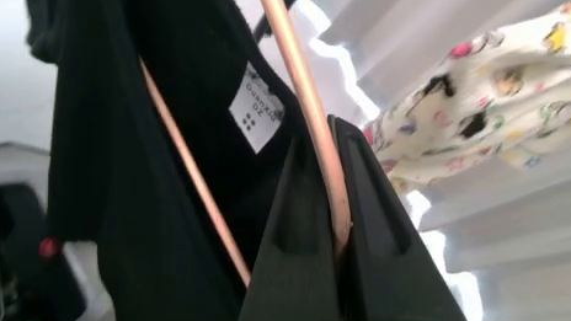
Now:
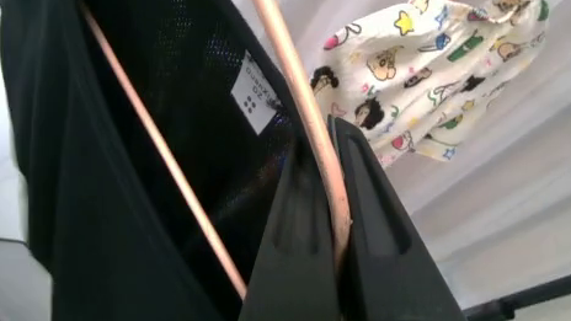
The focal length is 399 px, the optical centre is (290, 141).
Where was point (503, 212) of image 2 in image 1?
[569, 238]
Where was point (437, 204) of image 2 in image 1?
[495, 213]
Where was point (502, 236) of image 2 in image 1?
[561, 263]
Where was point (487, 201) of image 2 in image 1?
[554, 223]
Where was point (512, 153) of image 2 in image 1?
out of view
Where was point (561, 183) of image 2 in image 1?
out of view
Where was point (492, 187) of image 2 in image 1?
[563, 210]
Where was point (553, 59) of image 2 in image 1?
out of view
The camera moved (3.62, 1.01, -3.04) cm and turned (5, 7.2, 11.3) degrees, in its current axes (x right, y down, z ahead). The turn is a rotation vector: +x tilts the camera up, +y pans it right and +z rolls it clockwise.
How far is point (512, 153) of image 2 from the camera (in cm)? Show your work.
In image 1: out of view, so can't triangulate
Estimated depth ≈ 109.5 cm
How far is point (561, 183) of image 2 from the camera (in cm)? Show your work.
In image 1: out of view, so can't triangulate
Estimated depth ≈ 102.5 cm
